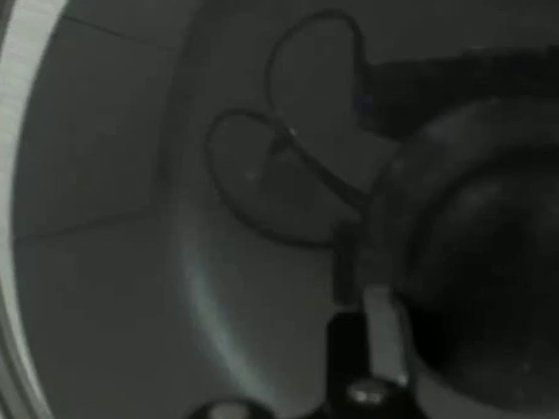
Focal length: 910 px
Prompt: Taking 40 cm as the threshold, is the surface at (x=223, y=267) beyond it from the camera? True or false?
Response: False

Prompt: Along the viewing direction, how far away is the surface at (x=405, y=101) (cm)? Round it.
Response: Around 20 cm

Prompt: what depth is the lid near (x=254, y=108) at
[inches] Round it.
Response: Around 8 in

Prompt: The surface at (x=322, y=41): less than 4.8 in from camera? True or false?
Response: False

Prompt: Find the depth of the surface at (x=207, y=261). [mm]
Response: Around 218 mm

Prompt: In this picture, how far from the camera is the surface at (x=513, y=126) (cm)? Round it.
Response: Around 16 cm

